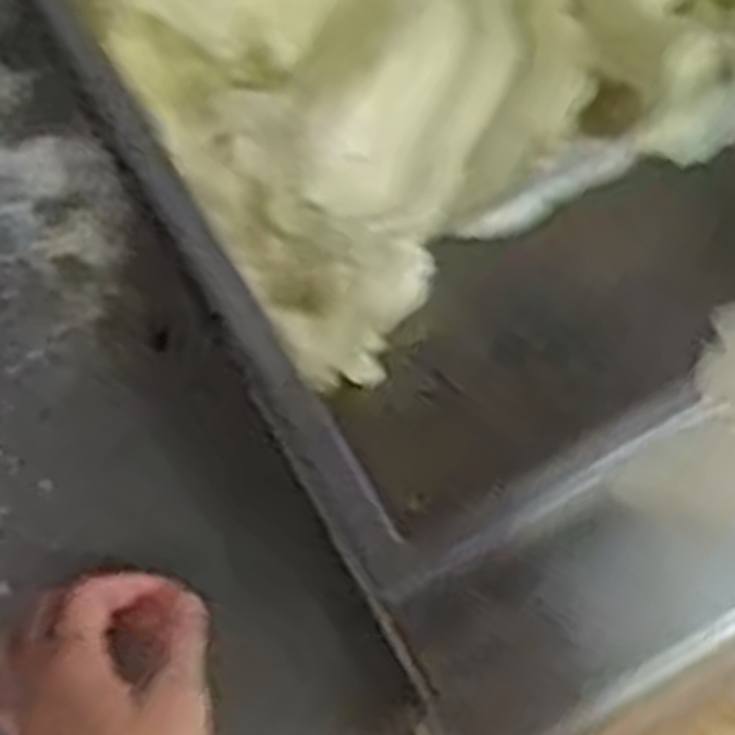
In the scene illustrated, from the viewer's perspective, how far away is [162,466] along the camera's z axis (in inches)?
27.94

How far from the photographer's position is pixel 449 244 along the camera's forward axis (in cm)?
73.9

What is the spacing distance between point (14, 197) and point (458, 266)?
0.226 meters

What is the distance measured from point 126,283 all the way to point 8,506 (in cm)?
12.2

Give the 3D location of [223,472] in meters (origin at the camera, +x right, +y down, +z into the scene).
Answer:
(-0.070, 0.052, 0.721)

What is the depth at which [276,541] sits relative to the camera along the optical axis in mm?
743

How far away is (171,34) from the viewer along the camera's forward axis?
84.9 cm

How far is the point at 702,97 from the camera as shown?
0.760m

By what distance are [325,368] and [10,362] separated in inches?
5.97

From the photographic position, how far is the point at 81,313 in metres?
0.732

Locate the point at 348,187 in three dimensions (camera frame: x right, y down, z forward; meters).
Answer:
(-0.009, -0.098, 0.800)

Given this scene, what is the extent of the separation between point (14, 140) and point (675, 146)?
34.1 cm

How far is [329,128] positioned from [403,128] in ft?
0.141

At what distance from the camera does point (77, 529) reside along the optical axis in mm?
702

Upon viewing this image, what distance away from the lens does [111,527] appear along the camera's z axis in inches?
27.88

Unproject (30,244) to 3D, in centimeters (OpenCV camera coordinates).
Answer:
(-16.6, -6.0, 74.7)

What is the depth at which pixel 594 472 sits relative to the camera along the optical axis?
60.4 cm

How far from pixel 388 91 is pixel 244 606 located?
296 mm
